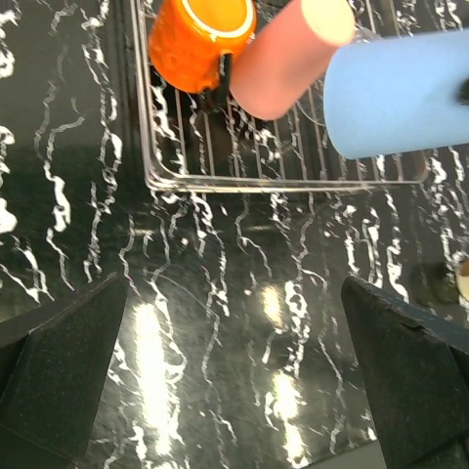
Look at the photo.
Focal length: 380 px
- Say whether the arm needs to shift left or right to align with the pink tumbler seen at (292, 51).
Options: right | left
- right
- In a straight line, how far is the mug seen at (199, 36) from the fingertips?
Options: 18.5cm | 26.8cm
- 26.8cm
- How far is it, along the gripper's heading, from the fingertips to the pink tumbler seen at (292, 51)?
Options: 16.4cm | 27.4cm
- 27.4cm
